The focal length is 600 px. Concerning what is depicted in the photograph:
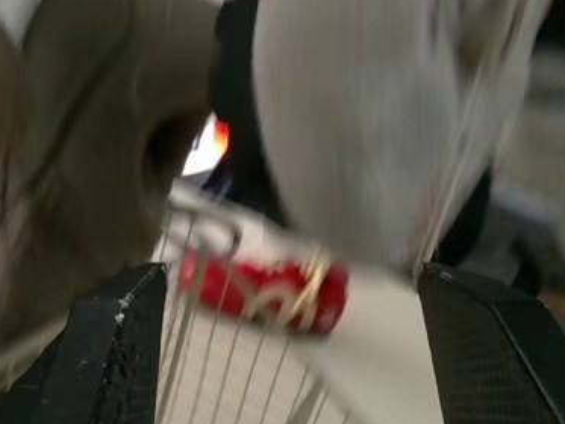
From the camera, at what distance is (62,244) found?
19.5cm

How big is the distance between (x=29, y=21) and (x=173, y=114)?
5.1 centimetres

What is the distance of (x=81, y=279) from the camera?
201 millimetres

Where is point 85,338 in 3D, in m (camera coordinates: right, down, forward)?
(-0.023, 0.015, 0.068)

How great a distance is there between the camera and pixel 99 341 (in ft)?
0.221

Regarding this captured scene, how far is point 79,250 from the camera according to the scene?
197 mm

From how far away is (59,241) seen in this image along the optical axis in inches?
7.66

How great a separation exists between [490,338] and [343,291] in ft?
1.636

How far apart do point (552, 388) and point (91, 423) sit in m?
0.048

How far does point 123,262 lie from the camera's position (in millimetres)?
206

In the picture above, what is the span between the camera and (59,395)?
0.060m

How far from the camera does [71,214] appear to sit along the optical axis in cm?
19.2

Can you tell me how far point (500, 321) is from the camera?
0.244 feet

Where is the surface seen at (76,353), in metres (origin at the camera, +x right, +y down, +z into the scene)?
(-0.023, 0.016, 0.066)

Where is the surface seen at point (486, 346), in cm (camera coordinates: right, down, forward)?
(2.6, 1.7, 7.6)
